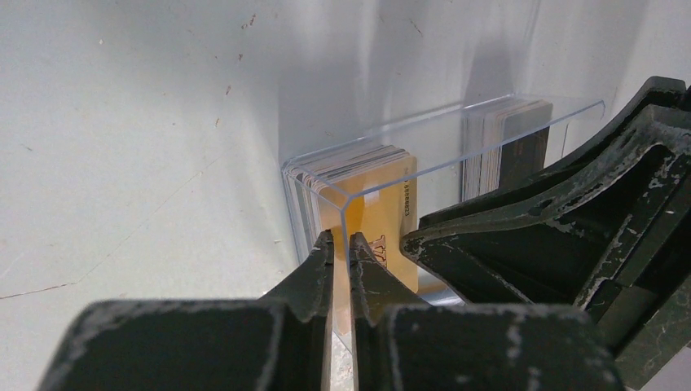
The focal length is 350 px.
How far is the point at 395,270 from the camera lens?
0.609 ft

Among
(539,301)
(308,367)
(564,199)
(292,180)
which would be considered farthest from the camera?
(292,180)

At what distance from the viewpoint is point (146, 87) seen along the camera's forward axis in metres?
0.136

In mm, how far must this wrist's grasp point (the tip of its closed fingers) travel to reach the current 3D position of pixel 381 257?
35

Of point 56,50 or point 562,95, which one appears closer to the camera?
point 56,50

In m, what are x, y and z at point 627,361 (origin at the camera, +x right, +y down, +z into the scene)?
(0.093, 0.055, 0.115)

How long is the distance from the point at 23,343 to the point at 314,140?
0.151m

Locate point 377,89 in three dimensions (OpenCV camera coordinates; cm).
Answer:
(1.6, -5.9, 19.5)

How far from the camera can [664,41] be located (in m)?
0.382

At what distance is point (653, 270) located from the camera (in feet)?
0.347

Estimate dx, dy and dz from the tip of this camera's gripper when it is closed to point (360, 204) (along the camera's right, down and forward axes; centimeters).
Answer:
(0.7, -1.5, 0.9)

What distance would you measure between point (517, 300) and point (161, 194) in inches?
6.20

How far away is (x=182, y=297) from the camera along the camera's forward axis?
17.2 centimetres

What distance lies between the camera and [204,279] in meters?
0.175

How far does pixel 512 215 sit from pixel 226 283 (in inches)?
5.55

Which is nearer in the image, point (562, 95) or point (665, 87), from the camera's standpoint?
point (665, 87)

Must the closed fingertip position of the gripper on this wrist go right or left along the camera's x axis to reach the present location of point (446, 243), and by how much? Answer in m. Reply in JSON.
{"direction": "right", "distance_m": 0.047}

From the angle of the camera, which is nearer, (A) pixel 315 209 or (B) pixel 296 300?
(B) pixel 296 300

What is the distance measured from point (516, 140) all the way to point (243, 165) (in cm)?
17.1

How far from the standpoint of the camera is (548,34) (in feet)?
0.866

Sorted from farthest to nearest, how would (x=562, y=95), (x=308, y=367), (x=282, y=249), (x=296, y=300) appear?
(x=562, y=95), (x=282, y=249), (x=296, y=300), (x=308, y=367)

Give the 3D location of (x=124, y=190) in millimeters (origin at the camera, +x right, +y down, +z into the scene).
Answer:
(-92, -2, 143)

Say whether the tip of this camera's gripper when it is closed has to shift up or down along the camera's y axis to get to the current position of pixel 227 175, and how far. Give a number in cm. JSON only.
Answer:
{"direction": "up", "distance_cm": 2.9}

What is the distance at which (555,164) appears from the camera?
14.9 cm

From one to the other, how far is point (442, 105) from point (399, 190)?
3.44 inches

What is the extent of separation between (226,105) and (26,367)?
0.451ft

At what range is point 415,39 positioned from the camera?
0.650ft
